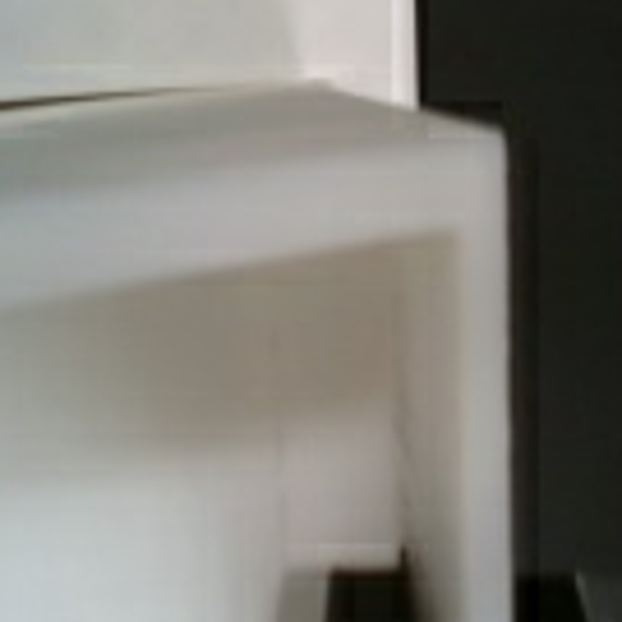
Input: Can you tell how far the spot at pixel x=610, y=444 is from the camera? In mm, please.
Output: 220mm
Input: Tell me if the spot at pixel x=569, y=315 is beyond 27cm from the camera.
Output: no
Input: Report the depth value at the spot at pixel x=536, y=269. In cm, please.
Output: 20.6cm
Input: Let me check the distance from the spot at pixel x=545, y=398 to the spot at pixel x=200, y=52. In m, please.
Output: 0.119m
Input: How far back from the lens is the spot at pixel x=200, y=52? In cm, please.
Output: 15.1cm
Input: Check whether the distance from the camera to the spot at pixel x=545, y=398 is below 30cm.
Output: yes
